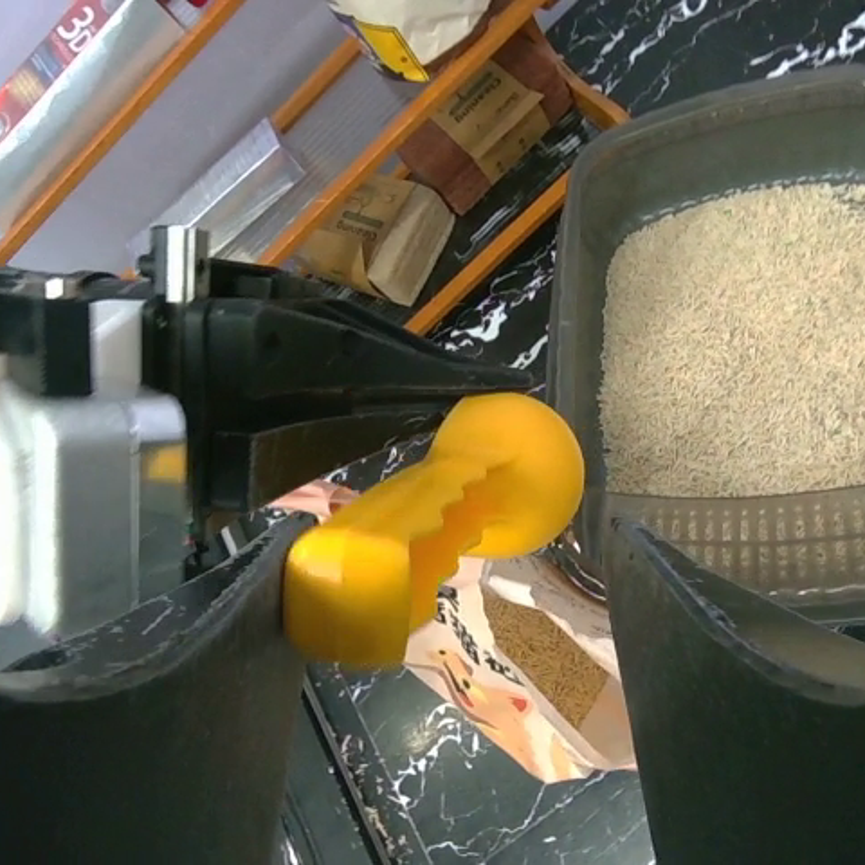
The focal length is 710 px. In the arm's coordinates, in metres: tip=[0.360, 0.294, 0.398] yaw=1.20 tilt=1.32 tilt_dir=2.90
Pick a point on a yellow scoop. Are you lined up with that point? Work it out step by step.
Yellow scoop: pixel (528, 485)
Going straight down, the gripper lands at: (465, 532)
Offset right in the picture ≈ 0.000 m
Offset up in the picture ≈ 0.022 m
Picture right, in the arm's axes = (cos(yaw), sin(yaw)) = (cos(1.20), sin(1.20)) = (0.362, 0.932)
Picture up, in the arm's axes = (-sin(yaw), cos(yaw)) = (-0.932, 0.362)
Move = offset right × picture right + offset up × picture up = 0.000 × (0.362, 0.932) + 0.022 × (-0.932, 0.362) = (-0.021, 0.008) m
Goal = tip + move = (0.360, 0.294) + (-0.021, 0.008) = (0.339, 0.302) m
Distance to move = √((-0.021)² + 0.008²) = 0.022 m
Lined up (within 0.02 m)? 0.022 ≥ 0.02, so no
